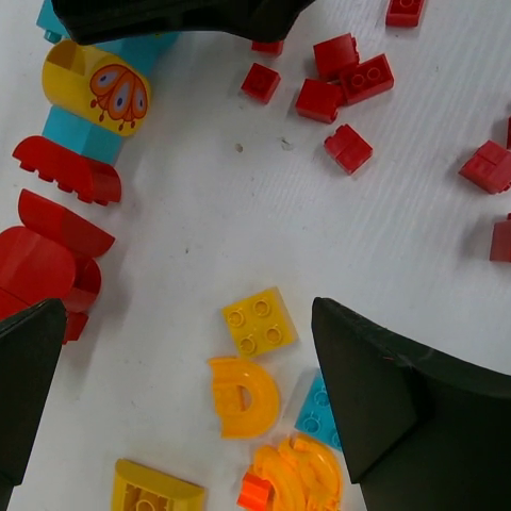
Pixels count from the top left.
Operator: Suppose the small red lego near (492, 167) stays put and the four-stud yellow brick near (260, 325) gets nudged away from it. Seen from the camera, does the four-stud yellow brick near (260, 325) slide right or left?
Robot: left
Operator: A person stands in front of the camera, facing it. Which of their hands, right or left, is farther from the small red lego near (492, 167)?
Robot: right
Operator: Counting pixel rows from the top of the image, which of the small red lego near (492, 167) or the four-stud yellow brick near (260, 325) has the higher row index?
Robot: the four-stud yellow brick
